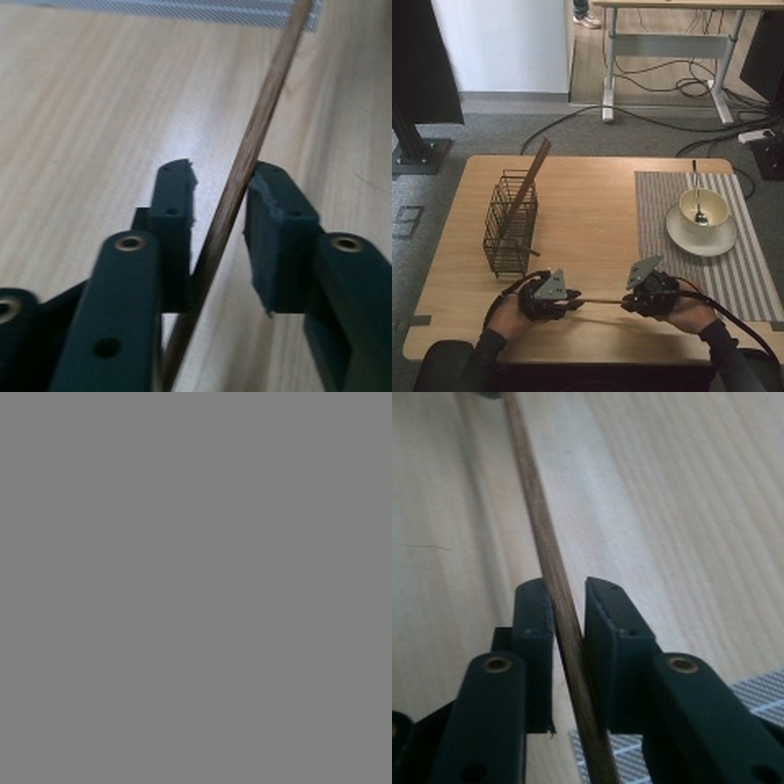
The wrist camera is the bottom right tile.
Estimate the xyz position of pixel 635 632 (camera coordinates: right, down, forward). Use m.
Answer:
(0.010, 0.010, 0.079)

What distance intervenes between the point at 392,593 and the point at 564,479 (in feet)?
0.319

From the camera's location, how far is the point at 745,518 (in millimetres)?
185

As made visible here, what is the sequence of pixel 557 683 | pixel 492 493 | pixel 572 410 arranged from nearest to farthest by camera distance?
pixel 557 683 → pixel 492 493 → pixel 572 410

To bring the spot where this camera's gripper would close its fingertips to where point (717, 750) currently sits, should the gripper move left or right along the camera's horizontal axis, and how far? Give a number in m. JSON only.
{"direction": "right", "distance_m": 0.026}

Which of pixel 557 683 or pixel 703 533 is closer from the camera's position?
pixel 557 683

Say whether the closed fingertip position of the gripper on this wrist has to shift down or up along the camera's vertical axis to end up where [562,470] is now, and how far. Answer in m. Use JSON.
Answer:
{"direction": "up", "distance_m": 0.064}

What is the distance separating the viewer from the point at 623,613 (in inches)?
3.40

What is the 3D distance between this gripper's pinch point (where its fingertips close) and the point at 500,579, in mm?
55

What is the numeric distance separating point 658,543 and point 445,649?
0.109 metres

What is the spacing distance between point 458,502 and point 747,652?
0.148 metres

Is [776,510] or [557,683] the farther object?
[776,510]

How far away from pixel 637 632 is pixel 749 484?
145 millimetres

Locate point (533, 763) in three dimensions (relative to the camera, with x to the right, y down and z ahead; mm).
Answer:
(-22, 70, 139)

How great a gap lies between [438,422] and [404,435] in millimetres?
19

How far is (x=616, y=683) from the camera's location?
0.079 m

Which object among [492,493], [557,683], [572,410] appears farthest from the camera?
[572,410]

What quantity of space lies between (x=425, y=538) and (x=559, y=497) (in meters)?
0.066

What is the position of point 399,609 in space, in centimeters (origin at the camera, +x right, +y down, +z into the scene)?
(-8.2, 1.0, 14.5)

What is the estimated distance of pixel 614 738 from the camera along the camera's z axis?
141mm

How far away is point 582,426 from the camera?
18.5cm

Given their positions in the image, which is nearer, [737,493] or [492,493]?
[492,493]

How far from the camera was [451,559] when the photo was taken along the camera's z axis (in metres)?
0.155

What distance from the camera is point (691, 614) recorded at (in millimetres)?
167

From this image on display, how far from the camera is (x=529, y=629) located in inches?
3.08

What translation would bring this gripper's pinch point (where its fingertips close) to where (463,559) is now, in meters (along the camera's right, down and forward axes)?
(-0.049, -0.019, 0.043)

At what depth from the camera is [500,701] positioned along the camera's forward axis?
2.33 inches
